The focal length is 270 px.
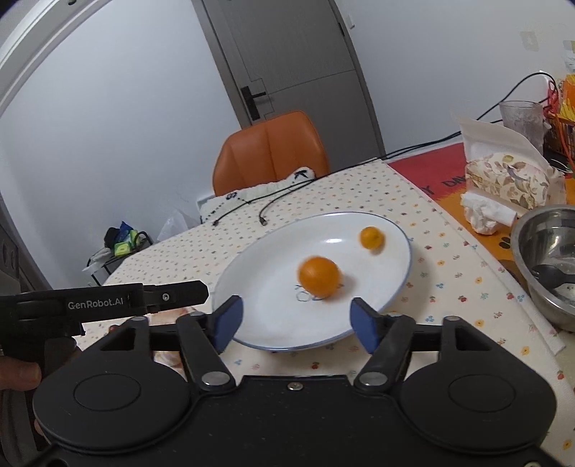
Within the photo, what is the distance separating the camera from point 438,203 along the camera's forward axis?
34.0cm

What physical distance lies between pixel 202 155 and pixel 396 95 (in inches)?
49.09

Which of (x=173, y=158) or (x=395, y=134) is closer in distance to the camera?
(x=395, y=134)

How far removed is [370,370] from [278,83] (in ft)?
5.716

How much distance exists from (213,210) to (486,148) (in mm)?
871

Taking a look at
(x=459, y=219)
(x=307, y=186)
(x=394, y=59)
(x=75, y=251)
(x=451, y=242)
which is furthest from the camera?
(x=75, y=251)

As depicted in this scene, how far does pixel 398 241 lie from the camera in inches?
9.68

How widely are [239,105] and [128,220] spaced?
120.0cm

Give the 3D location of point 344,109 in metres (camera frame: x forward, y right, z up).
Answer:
(1.588, 0.319, 0.839)

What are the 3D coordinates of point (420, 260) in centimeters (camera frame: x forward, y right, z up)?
(25.8, 13.0, -2.3)

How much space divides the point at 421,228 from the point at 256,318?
0.714 ft

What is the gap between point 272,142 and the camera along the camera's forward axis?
0.943 meters

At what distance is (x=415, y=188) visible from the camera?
1.293 feet

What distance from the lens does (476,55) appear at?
21.10 inches

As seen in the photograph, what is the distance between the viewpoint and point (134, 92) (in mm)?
1388

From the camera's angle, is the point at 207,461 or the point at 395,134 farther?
the point at 395,134

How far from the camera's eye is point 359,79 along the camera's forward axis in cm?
149.9

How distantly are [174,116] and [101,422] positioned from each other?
6.108 ft

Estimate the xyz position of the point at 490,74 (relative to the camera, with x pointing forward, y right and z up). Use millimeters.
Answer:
(526, 577, 487)

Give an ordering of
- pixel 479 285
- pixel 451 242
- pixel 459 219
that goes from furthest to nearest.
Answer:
pixel 459 219 → pixel 451 242 → pixel 479 285

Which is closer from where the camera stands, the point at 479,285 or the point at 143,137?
the point at 479,285

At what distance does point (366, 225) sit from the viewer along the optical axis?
297 mm

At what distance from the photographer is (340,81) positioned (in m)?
1.504
